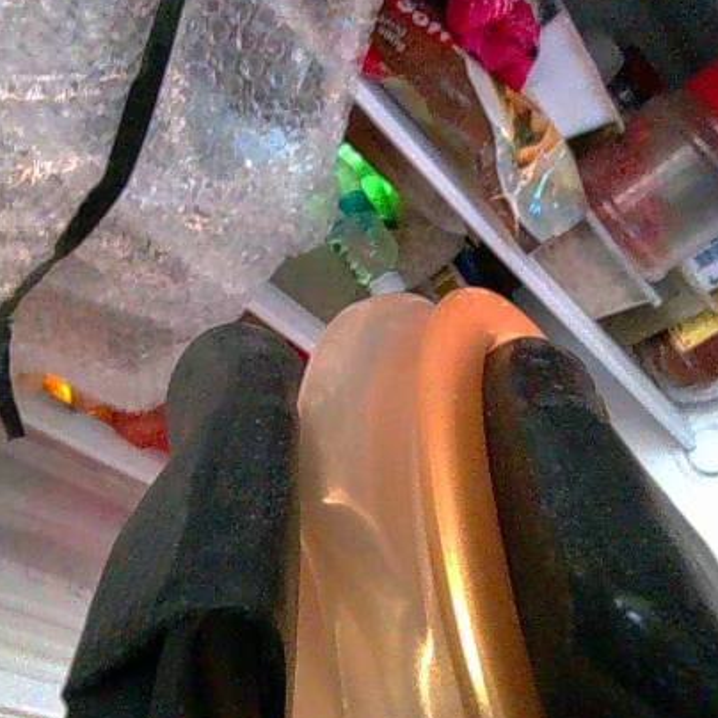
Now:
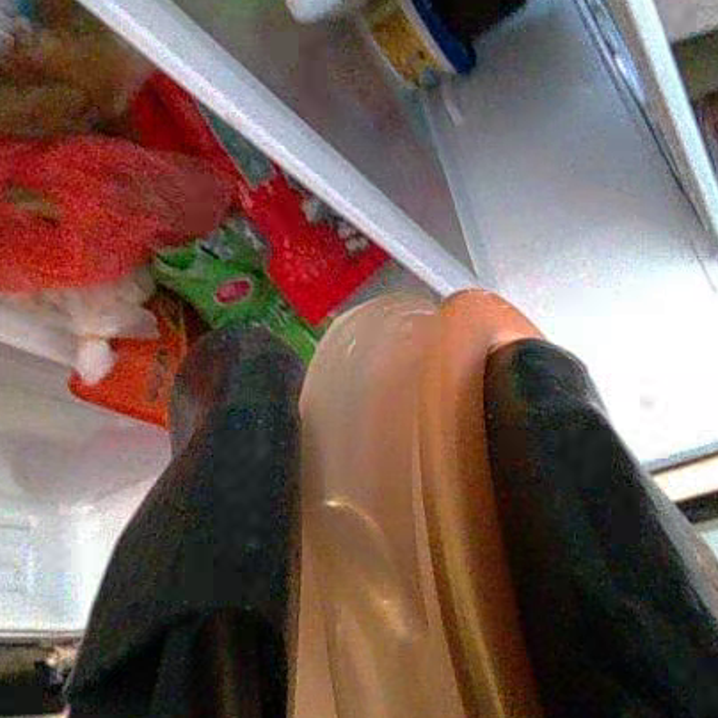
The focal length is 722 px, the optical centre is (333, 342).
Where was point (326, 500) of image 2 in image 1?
moved
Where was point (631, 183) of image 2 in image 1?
hidden
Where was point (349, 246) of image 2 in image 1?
hidden
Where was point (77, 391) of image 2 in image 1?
hidden
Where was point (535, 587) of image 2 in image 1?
on the gripper
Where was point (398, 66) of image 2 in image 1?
hidden
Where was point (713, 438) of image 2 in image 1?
hidden
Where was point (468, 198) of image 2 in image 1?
hidden
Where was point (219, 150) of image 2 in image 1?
hidden
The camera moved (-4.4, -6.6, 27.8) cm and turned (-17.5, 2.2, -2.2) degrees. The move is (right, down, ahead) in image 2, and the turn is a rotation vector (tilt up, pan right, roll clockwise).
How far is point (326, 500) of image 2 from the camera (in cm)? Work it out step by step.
Match in image 1: it moved, so can't triangulate
Depth by eye: about 7.6 cm
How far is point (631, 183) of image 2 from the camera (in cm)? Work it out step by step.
Match in image 1: hidden, so can't triangulate
Depth by eye: about 48.0 cm
